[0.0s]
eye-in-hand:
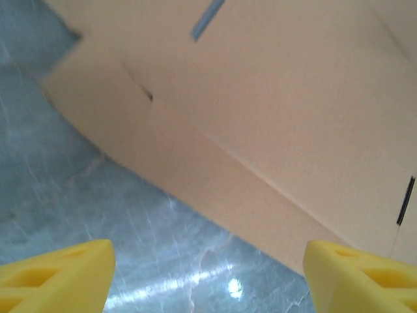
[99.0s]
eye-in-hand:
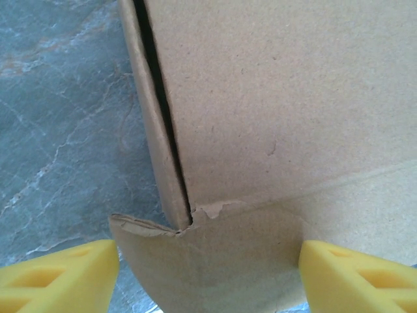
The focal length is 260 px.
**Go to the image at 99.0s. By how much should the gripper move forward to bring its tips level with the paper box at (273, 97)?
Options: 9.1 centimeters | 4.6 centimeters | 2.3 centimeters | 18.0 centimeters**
2.3 centimeters

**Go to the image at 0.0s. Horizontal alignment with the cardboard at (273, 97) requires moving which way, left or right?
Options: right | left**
right

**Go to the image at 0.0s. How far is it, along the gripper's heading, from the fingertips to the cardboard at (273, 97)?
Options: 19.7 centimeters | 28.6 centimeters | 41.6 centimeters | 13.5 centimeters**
13.5 centimeters

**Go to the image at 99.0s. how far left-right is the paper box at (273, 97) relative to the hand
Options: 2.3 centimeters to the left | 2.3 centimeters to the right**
2.3 centimeters to the right

